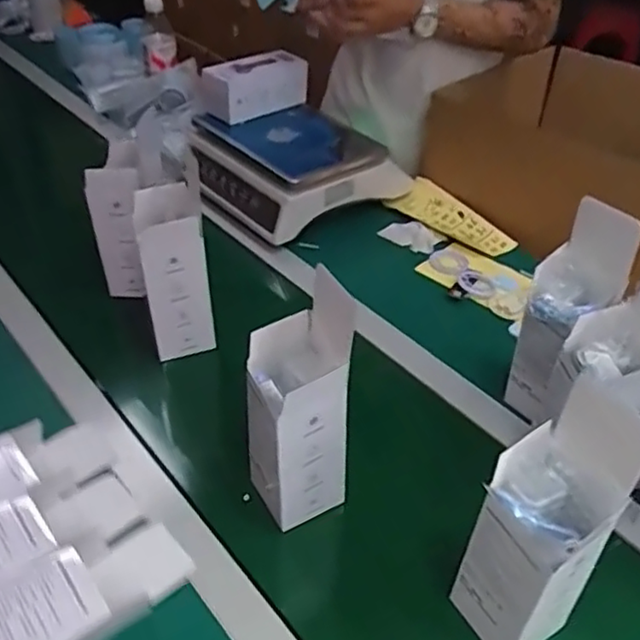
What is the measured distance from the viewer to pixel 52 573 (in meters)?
0.52

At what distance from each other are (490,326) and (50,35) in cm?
136.6

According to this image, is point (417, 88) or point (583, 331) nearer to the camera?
point (583, 331)

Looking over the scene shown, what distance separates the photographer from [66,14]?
1.47 metres

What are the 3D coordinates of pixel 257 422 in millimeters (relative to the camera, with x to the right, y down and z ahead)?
(-58, 95, 606)

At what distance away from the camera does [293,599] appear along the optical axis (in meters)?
0.73

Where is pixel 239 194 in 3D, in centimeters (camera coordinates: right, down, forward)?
(-12.3, -19.1, 100.2)

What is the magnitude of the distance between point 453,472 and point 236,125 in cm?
63.8

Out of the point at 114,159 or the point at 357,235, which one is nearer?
the point at 114,159

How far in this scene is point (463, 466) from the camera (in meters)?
0.68

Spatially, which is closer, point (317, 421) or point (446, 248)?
point (317, 421)

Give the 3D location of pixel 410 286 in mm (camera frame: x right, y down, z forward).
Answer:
(133, -50, 971)

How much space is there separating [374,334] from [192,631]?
1.323ft

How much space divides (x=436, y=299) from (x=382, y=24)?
0.43 meters

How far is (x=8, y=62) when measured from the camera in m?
1.52

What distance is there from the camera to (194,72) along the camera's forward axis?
1157 mm

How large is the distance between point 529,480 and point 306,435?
0.603 ft

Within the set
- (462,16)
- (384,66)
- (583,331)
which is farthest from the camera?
(384,66)

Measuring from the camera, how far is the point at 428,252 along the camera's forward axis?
1012 millimetres

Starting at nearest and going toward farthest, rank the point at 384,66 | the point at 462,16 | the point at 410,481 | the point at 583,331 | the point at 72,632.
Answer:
the point at 72,632 < the point at 583,331 < the point at 410,481 < the point at 462,16 < the point at 384,66

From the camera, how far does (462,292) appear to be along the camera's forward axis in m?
0.90

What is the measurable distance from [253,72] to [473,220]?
16.81 inches

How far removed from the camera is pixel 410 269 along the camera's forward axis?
3.243 ft
